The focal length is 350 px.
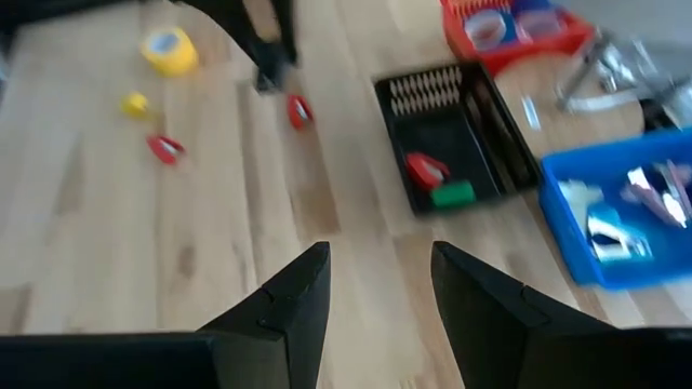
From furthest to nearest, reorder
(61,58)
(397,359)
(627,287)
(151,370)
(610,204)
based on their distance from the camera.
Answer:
(61,58) > (610,204) > (397,359) > (627,287) > (151,370)

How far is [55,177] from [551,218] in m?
0.527

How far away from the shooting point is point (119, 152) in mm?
407

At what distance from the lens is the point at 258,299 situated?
6.9 cm

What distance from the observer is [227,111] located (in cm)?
42.1

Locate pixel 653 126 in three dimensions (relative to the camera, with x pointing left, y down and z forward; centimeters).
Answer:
(-29.3, -6.6, 33.7)

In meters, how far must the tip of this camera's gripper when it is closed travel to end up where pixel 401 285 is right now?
0.215

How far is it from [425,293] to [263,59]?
0.232m

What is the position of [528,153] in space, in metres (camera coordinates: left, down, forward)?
(-0.149, -0.034, 0.296)

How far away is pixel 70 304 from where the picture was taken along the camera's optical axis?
0.331 m

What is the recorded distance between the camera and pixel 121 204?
37.5 centimetres

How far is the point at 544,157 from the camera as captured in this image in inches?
12.55

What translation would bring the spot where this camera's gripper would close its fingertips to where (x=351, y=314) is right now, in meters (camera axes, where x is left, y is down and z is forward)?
(0.011, 0.087, 0.196)

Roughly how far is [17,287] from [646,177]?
613 mm

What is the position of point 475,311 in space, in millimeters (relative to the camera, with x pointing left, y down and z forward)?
(-27, 26, 77)

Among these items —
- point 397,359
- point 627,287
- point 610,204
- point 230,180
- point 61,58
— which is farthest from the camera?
point 61,58

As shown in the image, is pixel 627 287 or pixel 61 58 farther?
pixel 61 58

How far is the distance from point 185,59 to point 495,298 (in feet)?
1.638

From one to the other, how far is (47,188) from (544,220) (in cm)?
53.1

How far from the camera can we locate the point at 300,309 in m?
0.066

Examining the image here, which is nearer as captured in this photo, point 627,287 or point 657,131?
point 627,287

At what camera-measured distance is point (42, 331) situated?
0.322 meters

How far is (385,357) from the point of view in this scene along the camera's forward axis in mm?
288

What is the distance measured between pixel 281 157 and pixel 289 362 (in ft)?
1.107

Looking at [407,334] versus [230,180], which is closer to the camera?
[407,334]

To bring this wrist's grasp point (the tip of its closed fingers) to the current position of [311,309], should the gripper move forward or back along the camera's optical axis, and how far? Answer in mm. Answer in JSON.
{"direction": "back", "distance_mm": 32}

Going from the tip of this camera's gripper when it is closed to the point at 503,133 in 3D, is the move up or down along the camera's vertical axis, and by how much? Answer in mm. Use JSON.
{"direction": "up", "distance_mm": 75}
